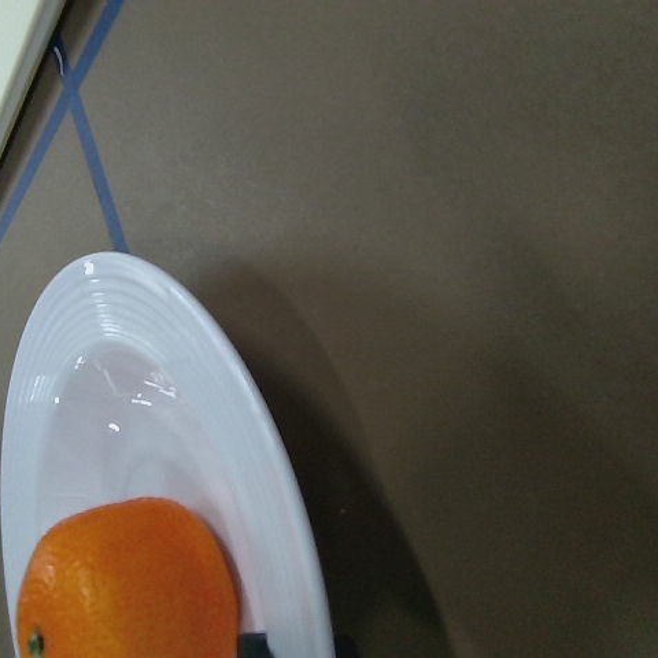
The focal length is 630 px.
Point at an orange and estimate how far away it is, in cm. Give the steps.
Position in the image: (128, 579)
Opposite edges: (23, 577), (232, 577)
Span in the image = 232 − 23 = 209 px
Real span ≈ 5.5 cm
Distance = focal length × real span / span in the image = 630 × 5.5 / 209 = 16.6 cm
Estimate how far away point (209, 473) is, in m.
0.19
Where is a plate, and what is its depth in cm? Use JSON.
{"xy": [135, 400], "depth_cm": 22.2}
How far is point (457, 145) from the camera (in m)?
0.14
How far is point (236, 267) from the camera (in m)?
0.20
